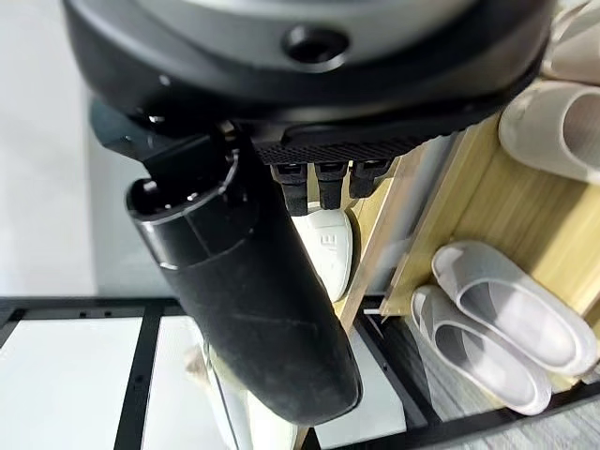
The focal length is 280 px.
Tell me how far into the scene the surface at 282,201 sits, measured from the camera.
Roughly 70 millimetres.

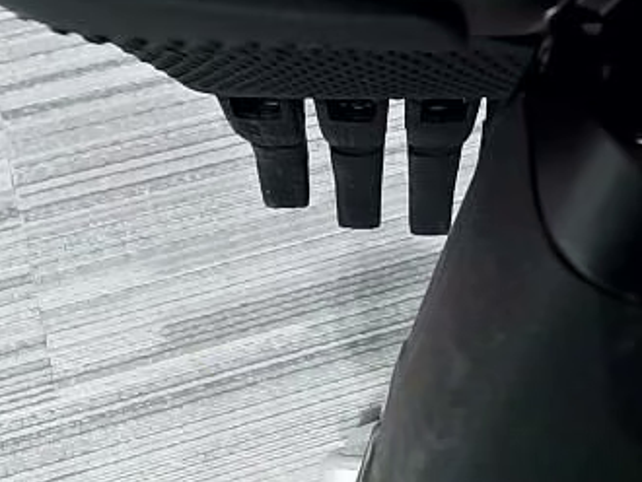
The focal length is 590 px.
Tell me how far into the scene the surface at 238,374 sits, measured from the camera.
Roughly 564 millimetres.

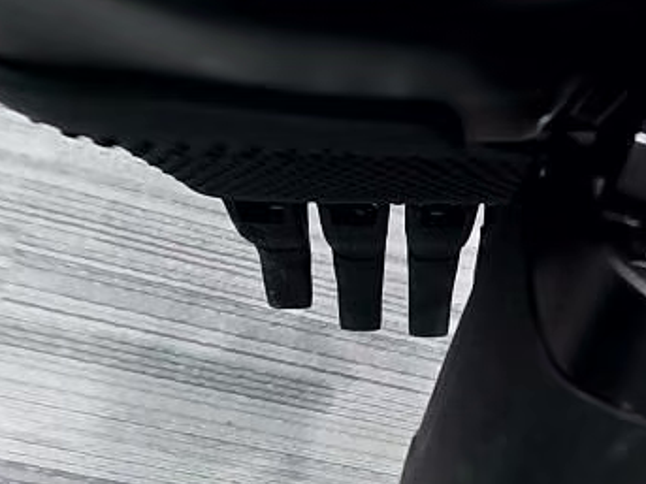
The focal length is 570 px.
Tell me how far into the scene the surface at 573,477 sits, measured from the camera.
Roughly 55 millimetres.

